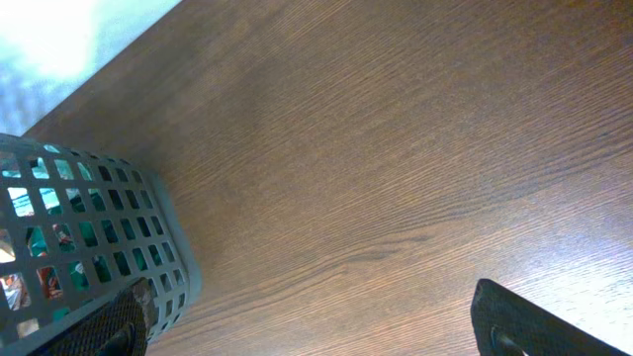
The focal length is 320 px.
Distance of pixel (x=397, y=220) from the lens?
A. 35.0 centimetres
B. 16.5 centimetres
A
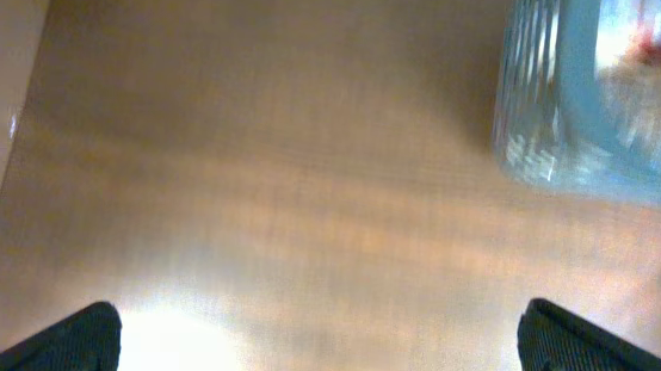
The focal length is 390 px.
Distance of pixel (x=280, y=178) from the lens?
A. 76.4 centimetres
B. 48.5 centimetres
B
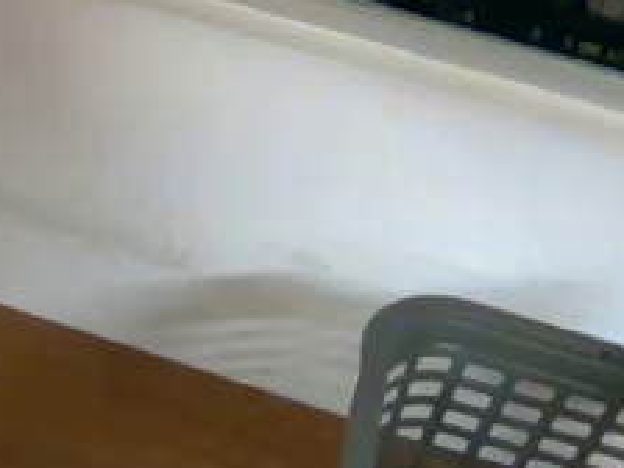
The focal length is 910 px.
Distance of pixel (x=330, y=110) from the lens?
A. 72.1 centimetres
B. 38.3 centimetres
A
